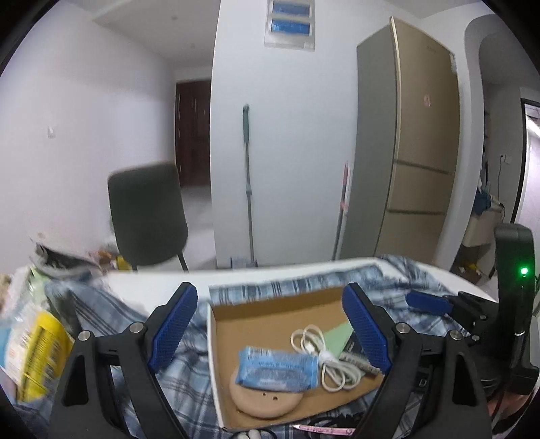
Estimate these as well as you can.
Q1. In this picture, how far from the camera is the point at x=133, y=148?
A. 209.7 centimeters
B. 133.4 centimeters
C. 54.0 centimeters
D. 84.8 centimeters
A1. A

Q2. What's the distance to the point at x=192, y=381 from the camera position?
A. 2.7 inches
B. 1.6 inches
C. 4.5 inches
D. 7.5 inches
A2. D

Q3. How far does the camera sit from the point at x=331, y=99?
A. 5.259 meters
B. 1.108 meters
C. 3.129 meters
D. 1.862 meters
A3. B

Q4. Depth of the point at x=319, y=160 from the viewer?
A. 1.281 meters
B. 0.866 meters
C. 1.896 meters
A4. A

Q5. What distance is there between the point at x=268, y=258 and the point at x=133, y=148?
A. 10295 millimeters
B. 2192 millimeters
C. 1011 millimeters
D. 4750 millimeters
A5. B

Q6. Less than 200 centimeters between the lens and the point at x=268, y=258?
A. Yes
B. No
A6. A

